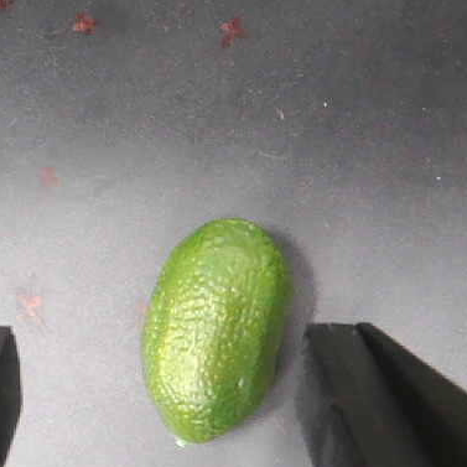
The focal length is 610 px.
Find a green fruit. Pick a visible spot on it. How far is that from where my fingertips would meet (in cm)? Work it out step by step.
Where the fingertips would meet: at (154, 356), depth ~ 12.0 cm
Green fruit: at (217, 314), depth ~ 21.2 cm
Forward = object depth - fingertip depth = 21.2 - 12.0 = 9.2 cm
Right of the fingertips ~ 2.2 cm
Down from the fingertips ~ 0.8 cm
Straight-line distance = sqrt(forward**2 + right**2 + down**2) = sqrt(9.2**2 + 2.2**2 + 0.8**2) = 9.5 cm
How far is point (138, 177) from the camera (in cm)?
27.9
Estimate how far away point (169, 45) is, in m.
0.290
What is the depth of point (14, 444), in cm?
26.5
